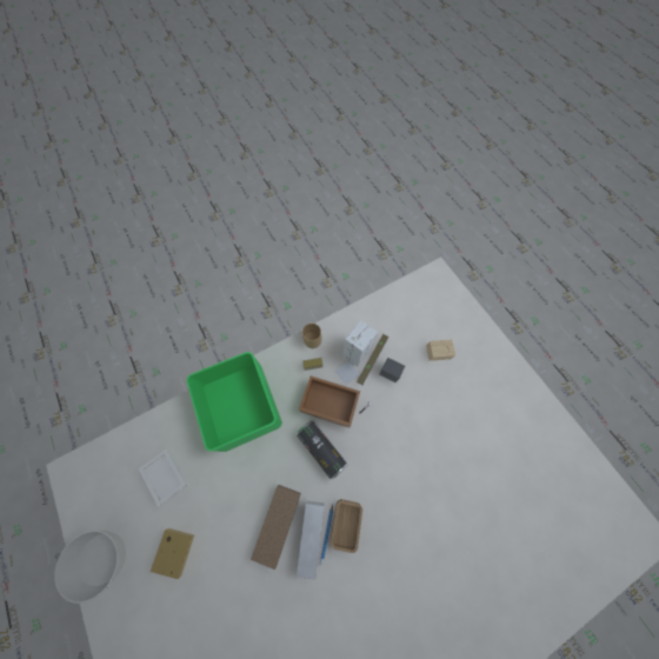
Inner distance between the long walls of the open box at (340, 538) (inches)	1.9
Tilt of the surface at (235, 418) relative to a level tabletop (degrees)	0
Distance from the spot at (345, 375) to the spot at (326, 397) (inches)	3.0
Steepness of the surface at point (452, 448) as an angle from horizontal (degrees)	0
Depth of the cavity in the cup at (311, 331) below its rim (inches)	2.2
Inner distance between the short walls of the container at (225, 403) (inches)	6.9
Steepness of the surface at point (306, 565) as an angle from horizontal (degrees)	0
